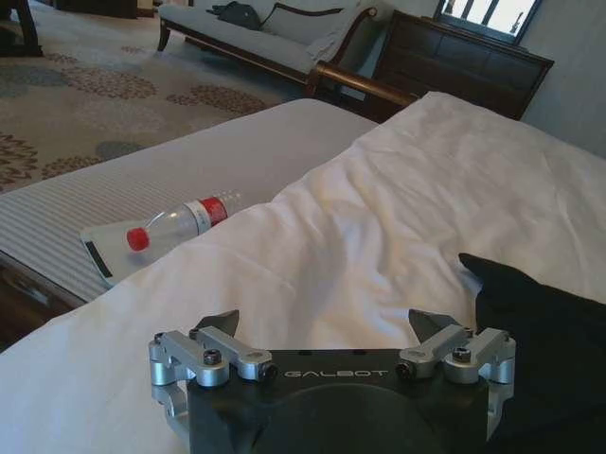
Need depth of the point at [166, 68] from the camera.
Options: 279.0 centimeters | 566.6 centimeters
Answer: 279.0 centimeters
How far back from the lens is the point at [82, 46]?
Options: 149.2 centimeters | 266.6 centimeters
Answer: 266.6 centimeters
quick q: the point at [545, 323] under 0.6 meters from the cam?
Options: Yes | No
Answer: Yes
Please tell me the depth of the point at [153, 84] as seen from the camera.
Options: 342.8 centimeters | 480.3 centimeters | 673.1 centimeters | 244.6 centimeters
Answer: 244.6 centimeters
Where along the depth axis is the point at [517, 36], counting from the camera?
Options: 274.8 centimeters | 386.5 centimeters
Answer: 274.8 centimeters
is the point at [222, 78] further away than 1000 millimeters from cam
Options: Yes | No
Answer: Yes
